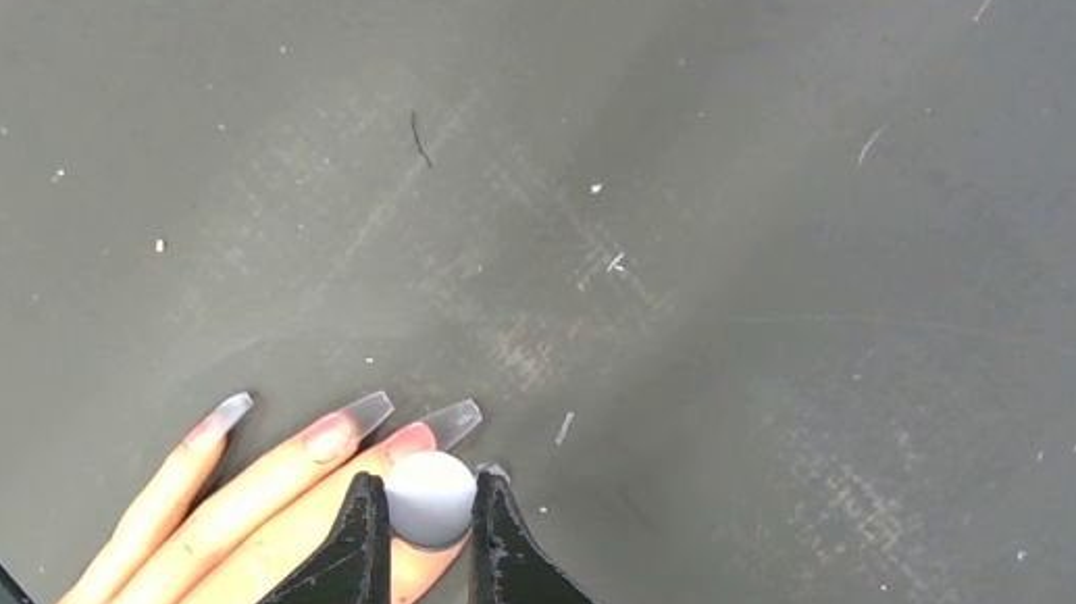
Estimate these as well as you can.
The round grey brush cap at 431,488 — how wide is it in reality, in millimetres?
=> Close to 14 millimetres.
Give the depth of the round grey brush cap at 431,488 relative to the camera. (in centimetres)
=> Maybe 12.9 centimetres.
